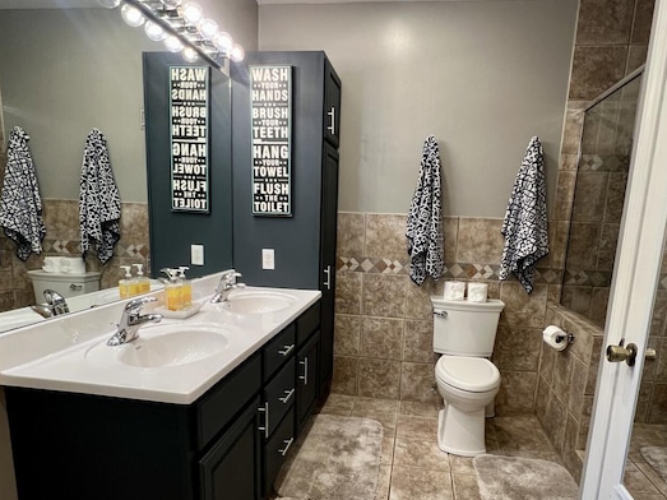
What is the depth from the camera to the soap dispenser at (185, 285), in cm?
198.5
